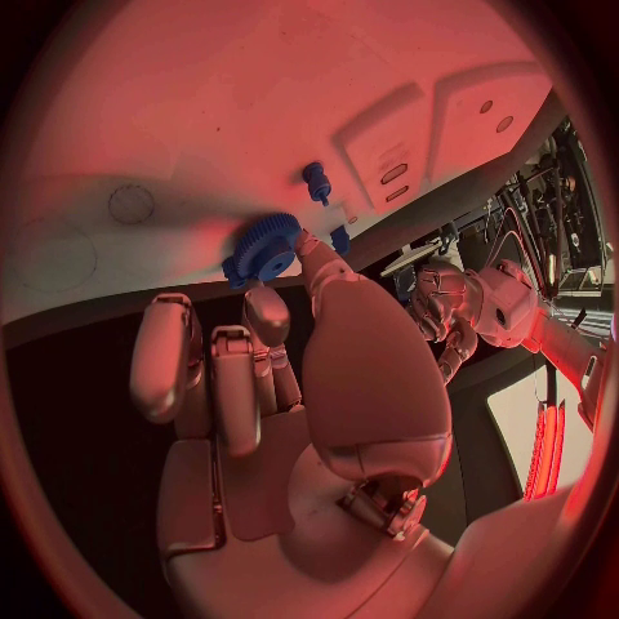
In this image, the depth of the blue gear at (x=263, y=249) is roughly 12.7 centimetres.
In the real scene, the small blue peg at (x=316, y=181) and the blue gear at (x=263, y=249) are separated by 5.8 centimetres, point to point.
The distance from the camera to the small blue peg at (x=316, y=181) is 9.0 centimetres.
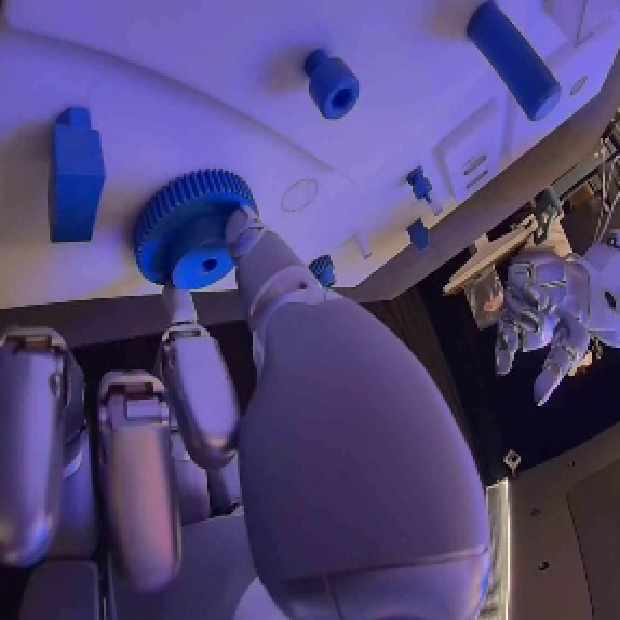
In this image, the depth of the small blue block at (x=76, y=173) is roughly 5.0 centimetres.
In the real scene, the small blue block at (x=76, y=173) and point (x=346, y=85) are separated by 7.1 centimetres, point to point.
The distance from the camera to the short blue peg at (x=329, y=85) is 7.2 centimetres.
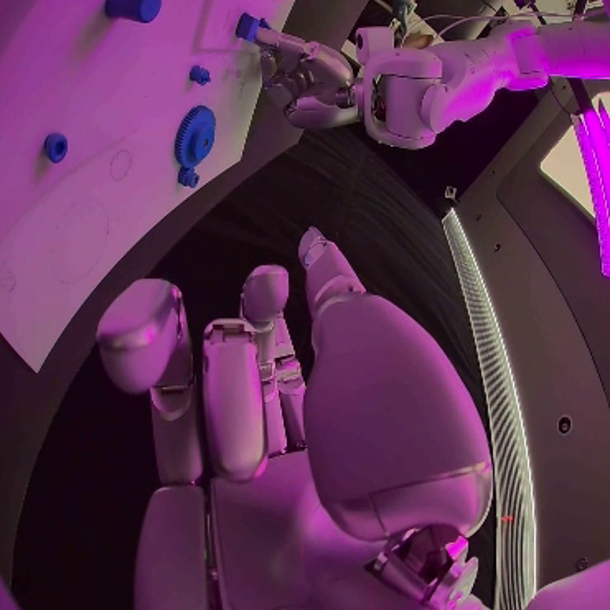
In this image, the depth of point (x=442, y=213) is roughly 260.3 centimetres.
In the real scene, point (x=442, y=213) and point (x=492, y=165) are separated by 88.6 centimetres, point to point.
The distance from the camera to point (x=487, y=183) is 200.6 centimetres.
